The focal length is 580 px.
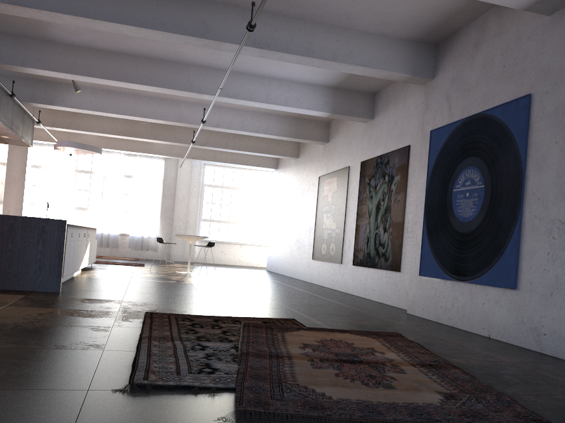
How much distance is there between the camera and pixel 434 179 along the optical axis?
8060mm

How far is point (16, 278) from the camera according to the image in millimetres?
7593

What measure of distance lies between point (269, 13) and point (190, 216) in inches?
570

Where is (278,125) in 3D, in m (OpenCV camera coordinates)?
(-0.10, -2.04, 13.87)

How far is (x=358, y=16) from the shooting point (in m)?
7.73

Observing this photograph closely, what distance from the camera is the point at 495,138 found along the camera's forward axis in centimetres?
668

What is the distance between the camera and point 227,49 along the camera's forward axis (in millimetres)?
8044

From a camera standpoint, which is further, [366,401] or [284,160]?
[284,160]

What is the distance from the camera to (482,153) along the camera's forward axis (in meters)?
6.92

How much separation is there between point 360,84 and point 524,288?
5.91 meters

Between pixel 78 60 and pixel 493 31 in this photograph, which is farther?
pixel 78 60

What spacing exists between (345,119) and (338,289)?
3621 mm

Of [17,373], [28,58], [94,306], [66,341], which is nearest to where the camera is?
[17,373]

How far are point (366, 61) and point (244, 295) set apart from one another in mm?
4111

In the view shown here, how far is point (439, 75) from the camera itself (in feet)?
27.1

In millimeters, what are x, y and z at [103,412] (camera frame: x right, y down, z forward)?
(-828, 934, 2681)

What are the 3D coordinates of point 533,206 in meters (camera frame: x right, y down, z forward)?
(2.61, -0.06, 5.88)

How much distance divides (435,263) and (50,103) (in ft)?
30.0

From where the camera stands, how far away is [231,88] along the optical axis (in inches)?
421

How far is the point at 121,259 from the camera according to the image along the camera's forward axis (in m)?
19.2

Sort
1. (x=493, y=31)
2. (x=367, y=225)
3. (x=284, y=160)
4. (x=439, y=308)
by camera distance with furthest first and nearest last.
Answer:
(x=284, y=160) → (x=367, y=225) → (x=439, y=308) → (x=493, y=31)

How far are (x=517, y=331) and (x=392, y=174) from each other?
463 centimetres
